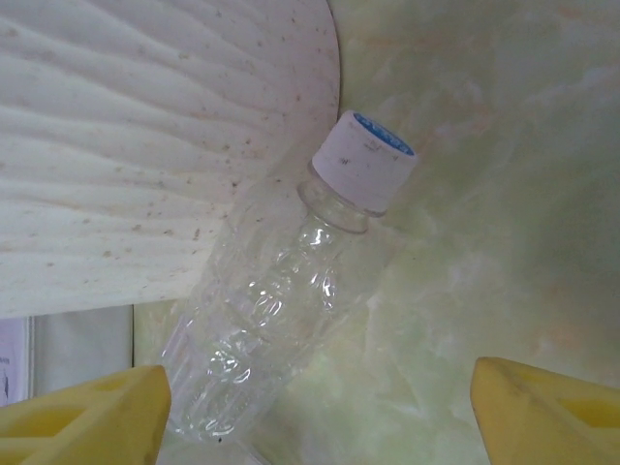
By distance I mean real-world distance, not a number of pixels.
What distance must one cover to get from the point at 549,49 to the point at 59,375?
0.408 meters

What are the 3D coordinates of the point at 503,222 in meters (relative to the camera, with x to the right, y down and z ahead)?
(0.064, -0.004, 0.126)

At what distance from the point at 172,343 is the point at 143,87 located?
11.0 centimetres

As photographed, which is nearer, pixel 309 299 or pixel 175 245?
pixel 309 299

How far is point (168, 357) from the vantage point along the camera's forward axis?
17.3 cm

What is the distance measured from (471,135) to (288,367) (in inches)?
4.62

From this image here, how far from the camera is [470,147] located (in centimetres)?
13.6

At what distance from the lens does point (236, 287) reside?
0.454 feet

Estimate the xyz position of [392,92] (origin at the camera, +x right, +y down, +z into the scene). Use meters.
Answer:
(0.035, -0.061, 0.163)

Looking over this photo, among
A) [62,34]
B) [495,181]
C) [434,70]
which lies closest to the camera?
[62,34]

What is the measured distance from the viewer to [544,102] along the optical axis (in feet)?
0.390

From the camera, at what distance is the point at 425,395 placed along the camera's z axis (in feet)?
0.467

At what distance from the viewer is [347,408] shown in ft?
0.558

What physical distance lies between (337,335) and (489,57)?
0.427 ft

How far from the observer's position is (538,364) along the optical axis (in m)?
0.115

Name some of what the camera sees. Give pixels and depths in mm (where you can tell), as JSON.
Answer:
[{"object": "clear white-capped bottle", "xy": [281, 320]}, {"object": "bin wall", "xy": [145, 145], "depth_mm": 127}]

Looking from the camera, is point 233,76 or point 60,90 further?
point 233,76

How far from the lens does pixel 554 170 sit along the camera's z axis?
11.6cm
